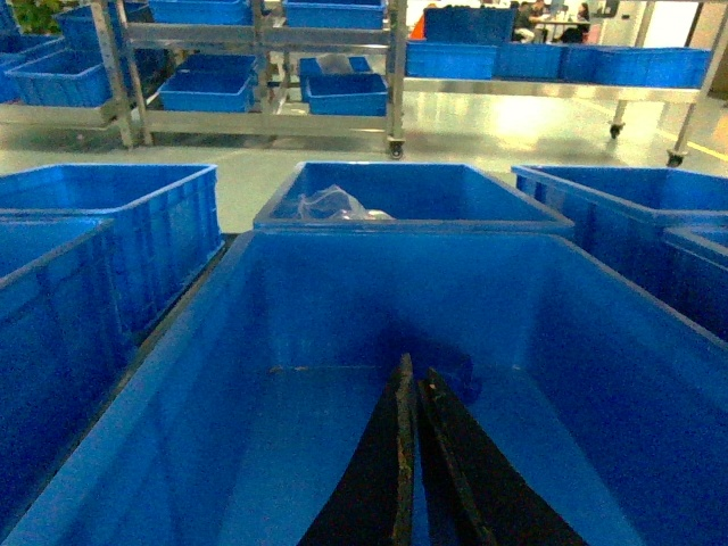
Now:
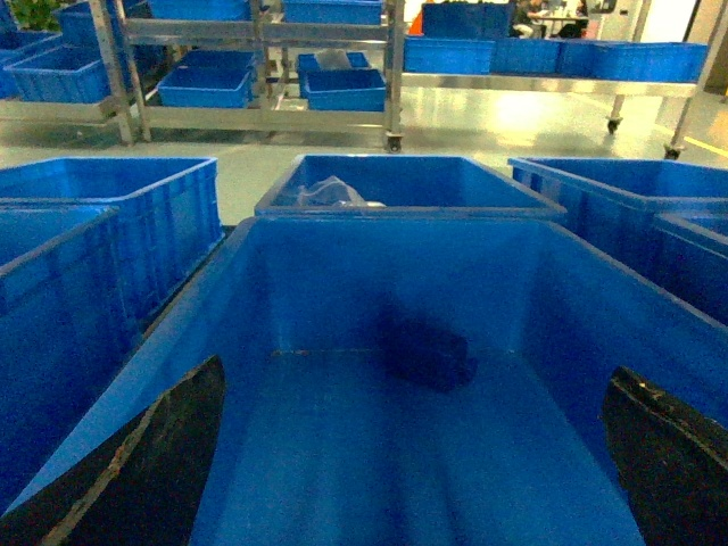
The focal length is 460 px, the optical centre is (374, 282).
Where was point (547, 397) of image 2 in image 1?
[554, 418]
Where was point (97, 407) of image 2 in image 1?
[77, 454]
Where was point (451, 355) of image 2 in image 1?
[455, 374]
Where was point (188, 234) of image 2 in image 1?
[186, 244]
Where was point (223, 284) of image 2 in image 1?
[219, 306]
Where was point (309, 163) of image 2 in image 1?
[310, 171]
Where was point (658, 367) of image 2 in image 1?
[673, 396]
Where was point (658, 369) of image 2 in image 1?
[673, 397]
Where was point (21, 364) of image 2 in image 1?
[7, 387]
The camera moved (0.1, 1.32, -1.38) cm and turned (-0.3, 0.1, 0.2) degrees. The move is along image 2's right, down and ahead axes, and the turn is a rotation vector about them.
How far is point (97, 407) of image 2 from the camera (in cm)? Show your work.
In image 1: (77, 454)
Lens distortion: small
Corrected for the turn = (77, 454) rotated by (0.3, -0.1, -0.2) degrees = (77, 452)
Parallax in y = 452 - 407 = 45 px
Pixels from centre = 452 - 282 = 170 px
Depth = (focal length * move down - pixels from centre * move ahead) / parallax = (460 * 1.32 - 170 * (-1.38)) / 45 = (607.2 - (-234.6)) / 45 = 841.8 / 45 = 18.7 cm
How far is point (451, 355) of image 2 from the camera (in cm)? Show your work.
In image 1: (455, 374)
Lens distortion: small
Corrected for the turn = (455, 374) rotated by (0.3, -0.1, -0.2) degrees = (454, 371)
Parallax in y = 371 - 355 = 16 px
Pixels from centre = 371 - 282 = 89 px
Depth = (focal length * move down - pixels from centre * move ahead) / parallax = (460 * 1.32 - 89 * (-1.38)) / 16 = (607.2 - (-122.82)) / 16 = 730.02 / 16 = 45.6 cm
